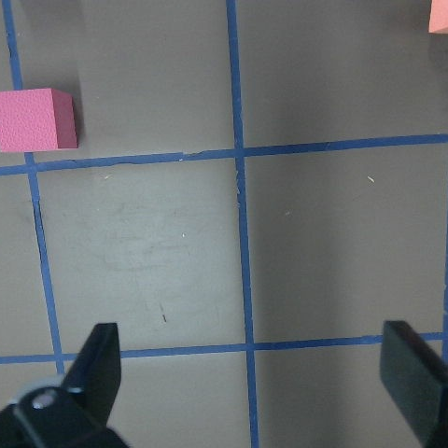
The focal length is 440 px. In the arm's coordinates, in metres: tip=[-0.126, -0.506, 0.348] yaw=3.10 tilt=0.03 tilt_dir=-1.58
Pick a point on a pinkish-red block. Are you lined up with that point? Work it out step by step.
Pinkish-red block: at (34, 119)
Where the gripper would land: (235, 202)
Gap right in the image: about -0.201 m
Gap up in the image: about 0.094 m
Image right, in the arm's axes = (cos(yaw), sin(yaw)) = (cos(3.10), sin(3.10)) = (-0.999, 0.042)
Image up, in the arm's axes = (-sin(yaw), cos(yaw)) = (-0.042, -0.999)
Move = gap right * image right + gap up * image up = -0.201 * (-0.999, 0.042) + 0.094 * (-0.042, -0.999) = (0.197, -0.102) m
Target = tip + move = (-0.126, -0.506) + (0.197, -0.102) = (0.071, -0.608) m
Distance to move = sqrt(0.197^2 + (-0.102)^2) = 0.222 m
Lined up (within 0.02 m)? 0.222 >= 0.02, so no
